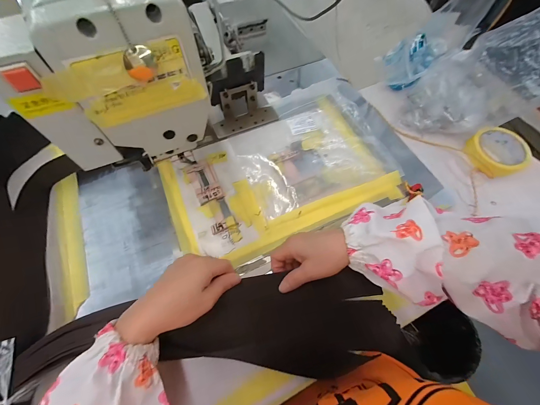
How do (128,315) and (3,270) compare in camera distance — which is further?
(3,270)

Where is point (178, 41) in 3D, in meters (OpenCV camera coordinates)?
(-0.077, -0.134, 0.201)

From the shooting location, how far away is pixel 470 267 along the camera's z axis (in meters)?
0.22

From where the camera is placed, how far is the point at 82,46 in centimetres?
17.8

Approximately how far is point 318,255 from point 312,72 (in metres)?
0.44

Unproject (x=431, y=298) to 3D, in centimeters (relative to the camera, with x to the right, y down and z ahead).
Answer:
(16.8, 10.0, 25.1)

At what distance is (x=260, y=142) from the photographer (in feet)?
1.44

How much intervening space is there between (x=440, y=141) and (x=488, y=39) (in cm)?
16.4

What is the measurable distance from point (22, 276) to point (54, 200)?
123 millimetres

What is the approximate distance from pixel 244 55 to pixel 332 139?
0.21 meters

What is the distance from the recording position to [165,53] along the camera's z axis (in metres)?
0.20

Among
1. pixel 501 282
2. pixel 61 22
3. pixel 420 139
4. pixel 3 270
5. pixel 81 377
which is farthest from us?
pixel 420 139

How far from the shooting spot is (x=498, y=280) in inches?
8.54

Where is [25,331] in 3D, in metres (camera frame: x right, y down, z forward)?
(-0.303, 0.159, 0.298)

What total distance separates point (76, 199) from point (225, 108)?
0.947 ft

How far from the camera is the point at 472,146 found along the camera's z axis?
1.442 feet

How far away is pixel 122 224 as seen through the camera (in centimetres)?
37.1

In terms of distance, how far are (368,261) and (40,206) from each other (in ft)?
1.57

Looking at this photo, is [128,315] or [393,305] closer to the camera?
[128,315]

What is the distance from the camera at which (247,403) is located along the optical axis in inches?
11.78

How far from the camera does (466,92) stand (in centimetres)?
42.9

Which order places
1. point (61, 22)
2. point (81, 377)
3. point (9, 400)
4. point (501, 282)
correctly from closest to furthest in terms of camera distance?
1. point (61, 22)
2. point (81, 377)
3. point (501, 282)
4. point (9, 400)

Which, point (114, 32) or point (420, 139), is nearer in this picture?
point (114, 32)
